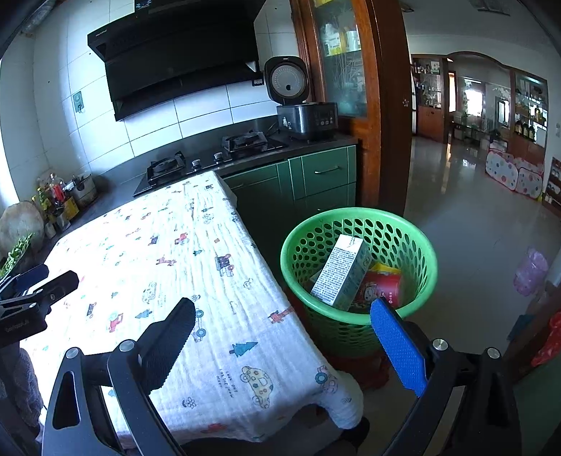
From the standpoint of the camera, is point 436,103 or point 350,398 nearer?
point 350,398

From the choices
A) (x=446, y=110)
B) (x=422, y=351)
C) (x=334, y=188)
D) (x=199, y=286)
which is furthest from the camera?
(x=446, y=110)

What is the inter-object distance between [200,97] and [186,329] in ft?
4.510

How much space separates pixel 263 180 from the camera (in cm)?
95.7

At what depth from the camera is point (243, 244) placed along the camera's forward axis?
1.239ft

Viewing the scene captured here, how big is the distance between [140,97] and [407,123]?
147.4 centimetres

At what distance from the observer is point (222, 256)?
35.9 centimetres

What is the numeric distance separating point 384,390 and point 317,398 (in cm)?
81.3

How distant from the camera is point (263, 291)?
0.930 ft

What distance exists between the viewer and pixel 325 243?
47.2cm

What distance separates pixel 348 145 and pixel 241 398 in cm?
110.9

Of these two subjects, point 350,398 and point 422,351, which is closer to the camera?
point 422,351

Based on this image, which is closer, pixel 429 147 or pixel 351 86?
pixel 351 86

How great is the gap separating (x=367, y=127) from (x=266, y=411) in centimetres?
116.0

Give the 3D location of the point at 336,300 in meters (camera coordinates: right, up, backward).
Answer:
(0.076, -0.097, -0.282)

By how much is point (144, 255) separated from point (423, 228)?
1.834 metres

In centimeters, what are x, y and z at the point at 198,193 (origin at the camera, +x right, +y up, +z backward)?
(-24.2, 10.4, -62.2)

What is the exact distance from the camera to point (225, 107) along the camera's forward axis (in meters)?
1.194

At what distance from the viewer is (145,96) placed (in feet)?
3.010

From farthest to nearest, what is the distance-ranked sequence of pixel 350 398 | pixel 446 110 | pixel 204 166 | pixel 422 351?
pixel 446 110 → pixel 204 166 → pixel 350 398 → pixel 422 351

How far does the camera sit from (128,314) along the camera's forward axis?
26.7 centimetres

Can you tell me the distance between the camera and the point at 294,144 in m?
1.028

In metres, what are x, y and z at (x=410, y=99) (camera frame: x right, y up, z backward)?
(0.688, 0.694, -0.889)
